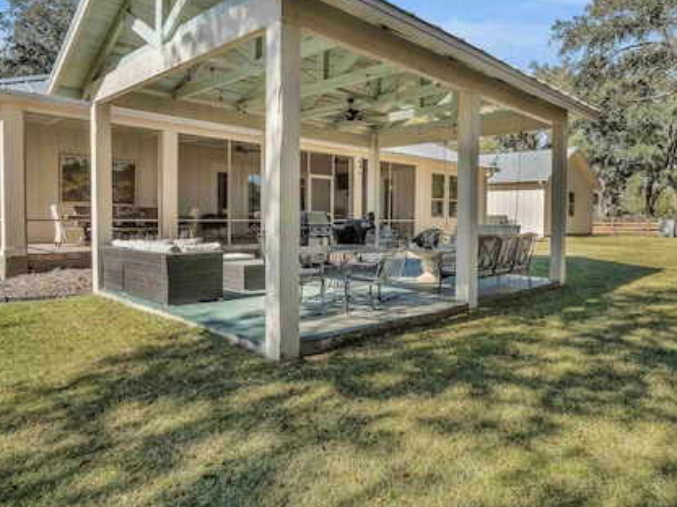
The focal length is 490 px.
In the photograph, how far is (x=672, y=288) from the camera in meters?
7.75

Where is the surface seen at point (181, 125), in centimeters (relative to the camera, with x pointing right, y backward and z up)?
(-341, -1145, 287)

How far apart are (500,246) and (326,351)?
3.30 meters

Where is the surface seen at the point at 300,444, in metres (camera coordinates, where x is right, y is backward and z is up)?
(-0.21, -3.03, -1.12)

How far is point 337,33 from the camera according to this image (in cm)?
450

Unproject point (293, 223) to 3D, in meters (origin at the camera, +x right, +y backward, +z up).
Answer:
(-0.36, -4.31, 0.27)

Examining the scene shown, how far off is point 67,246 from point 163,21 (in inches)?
283

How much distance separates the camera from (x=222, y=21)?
15.6 feet

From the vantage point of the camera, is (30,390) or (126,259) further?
(126,259)

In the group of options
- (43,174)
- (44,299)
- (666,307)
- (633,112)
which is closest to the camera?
(666,307)

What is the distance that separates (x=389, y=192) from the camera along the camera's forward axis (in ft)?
56.8

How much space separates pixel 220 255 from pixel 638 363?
500 centimetres

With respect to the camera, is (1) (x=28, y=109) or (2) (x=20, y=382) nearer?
(2) (x=20, y=382)

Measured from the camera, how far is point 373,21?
4737mm

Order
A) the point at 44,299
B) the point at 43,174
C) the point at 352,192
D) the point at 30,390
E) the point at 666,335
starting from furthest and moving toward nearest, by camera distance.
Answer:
1. the point at 352,192
2. the point at 43,174
3. the point at 44,299
4. the point at 666,335
5. the point at 30,390

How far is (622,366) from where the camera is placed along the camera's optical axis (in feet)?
13.4

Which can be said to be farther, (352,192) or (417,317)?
(352,192)

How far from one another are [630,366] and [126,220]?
10.2 meters

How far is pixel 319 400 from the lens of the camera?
3.64 meters

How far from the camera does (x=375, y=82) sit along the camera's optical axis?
813 centimetres

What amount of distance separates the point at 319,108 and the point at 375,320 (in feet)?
17.2

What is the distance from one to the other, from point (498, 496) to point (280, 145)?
3.04 metres

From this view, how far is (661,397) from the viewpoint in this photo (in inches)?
134
